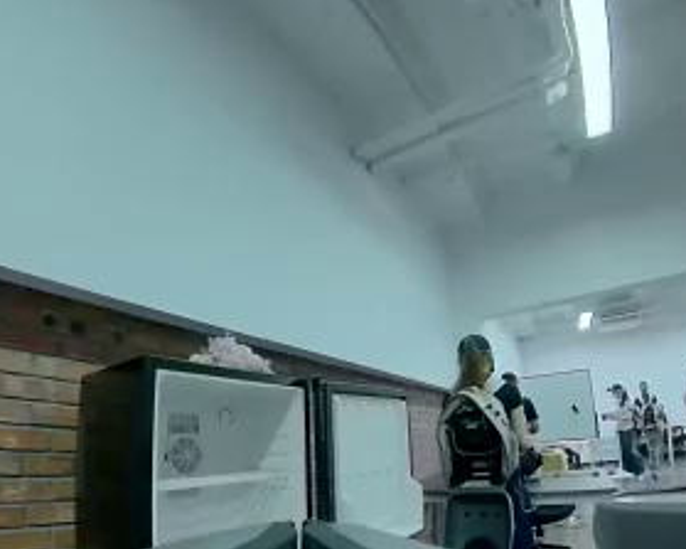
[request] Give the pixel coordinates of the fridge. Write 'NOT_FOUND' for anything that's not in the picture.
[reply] (x=222, y=461)
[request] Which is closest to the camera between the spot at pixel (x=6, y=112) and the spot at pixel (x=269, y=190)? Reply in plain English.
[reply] Measured from the camera, the closer of the spot at pixel (x=6, y=112) and the spot at pixel (x=269, y=190) is the spot at pixel (x=6, y=112).
